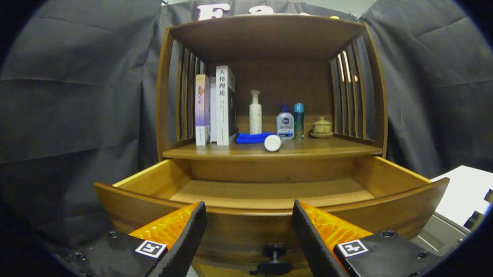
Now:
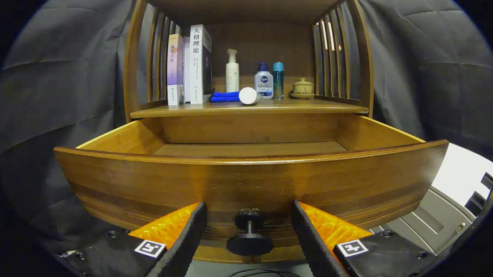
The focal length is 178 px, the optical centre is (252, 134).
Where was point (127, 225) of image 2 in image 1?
hidden
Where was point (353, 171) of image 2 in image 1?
[357, 219]
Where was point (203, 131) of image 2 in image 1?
[229, 170]
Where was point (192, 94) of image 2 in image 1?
[219, 136]
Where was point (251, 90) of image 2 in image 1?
[275, 138]
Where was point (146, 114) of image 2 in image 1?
[177, 155]
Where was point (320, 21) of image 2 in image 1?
[337, 56]
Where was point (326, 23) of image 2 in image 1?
[343, 59]
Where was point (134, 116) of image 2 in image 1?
[166, 156]
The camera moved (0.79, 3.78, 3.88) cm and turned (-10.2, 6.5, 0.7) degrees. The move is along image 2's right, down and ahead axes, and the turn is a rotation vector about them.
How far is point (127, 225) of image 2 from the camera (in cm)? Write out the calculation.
Match in image 1: hidden, so can't triangulate
Depth by eye: about 15.3 cm
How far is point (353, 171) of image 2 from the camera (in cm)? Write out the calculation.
Match in image 1: (357, 219)
Lens distortion: too large to triangulate
Depth by eye: about 13.3 cm
